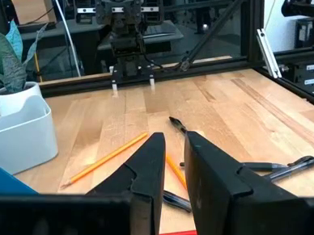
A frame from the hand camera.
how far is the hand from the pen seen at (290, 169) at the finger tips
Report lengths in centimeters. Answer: 29.4 cm
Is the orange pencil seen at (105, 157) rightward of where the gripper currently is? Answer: No
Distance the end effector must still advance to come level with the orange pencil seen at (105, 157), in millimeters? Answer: 268 mm
